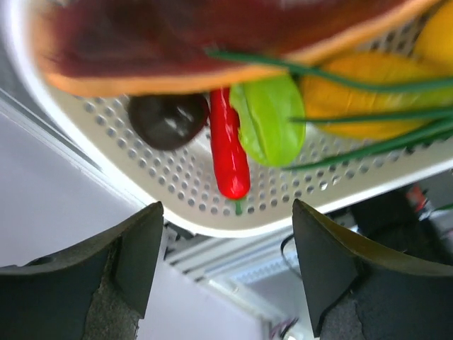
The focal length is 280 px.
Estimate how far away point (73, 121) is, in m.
0.19
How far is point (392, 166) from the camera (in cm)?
21.7
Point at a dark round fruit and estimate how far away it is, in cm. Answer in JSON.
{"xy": [167, 122], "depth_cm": 21.7}
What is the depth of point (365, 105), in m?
0.19
